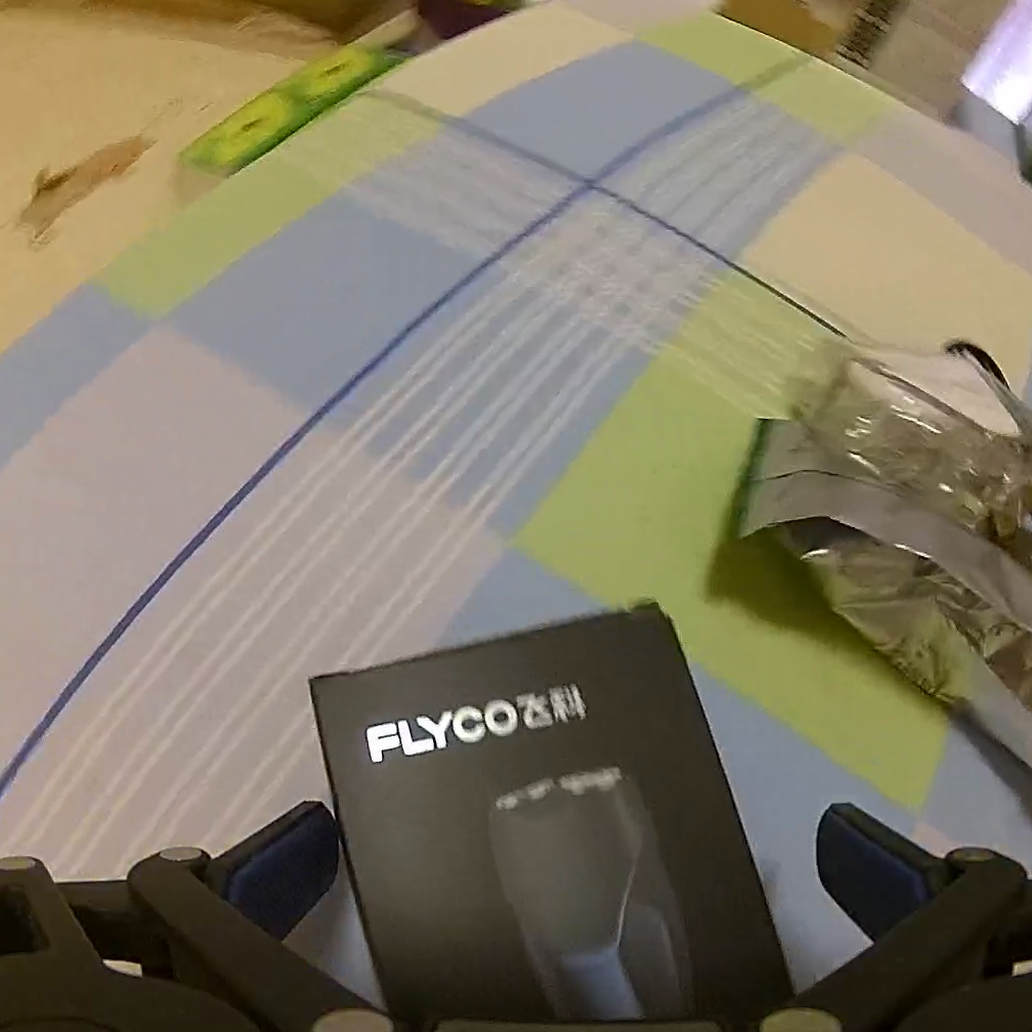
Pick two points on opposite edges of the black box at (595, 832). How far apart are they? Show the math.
Physical size: about 6.6 cm
Edge pixels: (354, 886), (733, 802)
Size in the image = sqrt((733 - 354)^2 + (886 - 802)^2) = 388 px
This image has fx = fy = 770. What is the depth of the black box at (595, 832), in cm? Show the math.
Distance = focal length * physical size / size in the image = 770 * 6.6 / 388 = 13.1 cm
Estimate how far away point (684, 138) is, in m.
0.33
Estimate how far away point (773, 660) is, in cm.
22.5
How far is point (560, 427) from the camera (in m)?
0.24
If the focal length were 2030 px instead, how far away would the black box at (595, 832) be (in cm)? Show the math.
Distance = focal length * physical size / size in the image = 2030 * 6.6 / 388 = 34.5 cm
